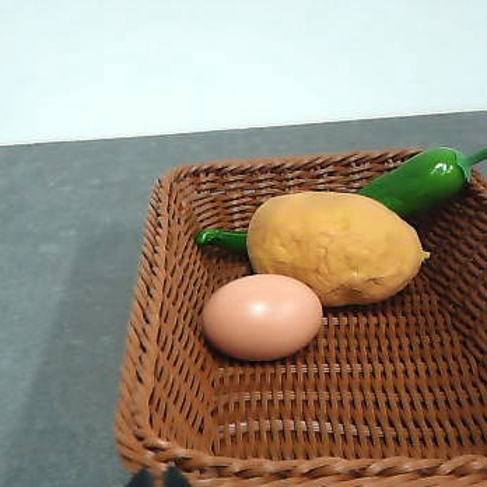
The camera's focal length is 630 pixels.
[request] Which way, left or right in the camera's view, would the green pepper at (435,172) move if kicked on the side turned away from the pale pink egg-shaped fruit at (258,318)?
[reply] left
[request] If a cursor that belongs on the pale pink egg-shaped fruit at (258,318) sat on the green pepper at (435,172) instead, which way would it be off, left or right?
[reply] right
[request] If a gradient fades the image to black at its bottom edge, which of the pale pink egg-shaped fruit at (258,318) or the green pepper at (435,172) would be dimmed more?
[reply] the pale pink egg-shaped fruit
